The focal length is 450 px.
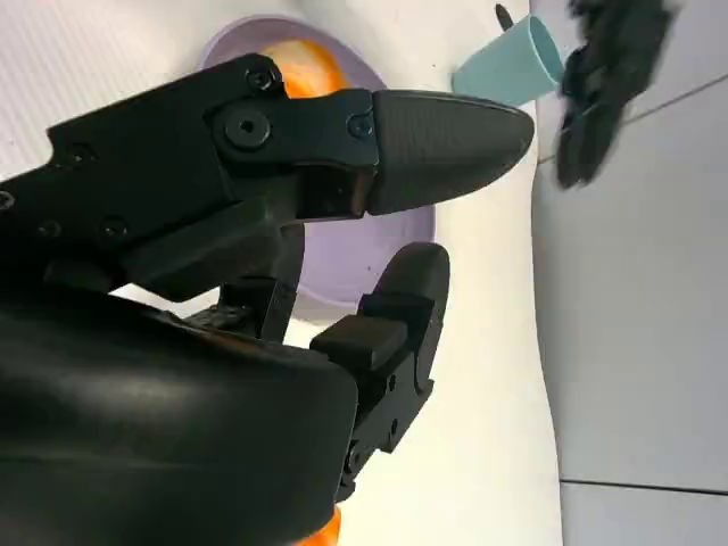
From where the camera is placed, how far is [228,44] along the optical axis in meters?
0.285

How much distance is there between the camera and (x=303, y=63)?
1.047 feet

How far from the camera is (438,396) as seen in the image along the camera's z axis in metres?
0.331

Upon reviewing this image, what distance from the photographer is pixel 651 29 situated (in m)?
0.230

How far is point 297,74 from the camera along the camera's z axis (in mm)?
313

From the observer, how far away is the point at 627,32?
22.9 cm

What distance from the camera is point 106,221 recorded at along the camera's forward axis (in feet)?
0.204
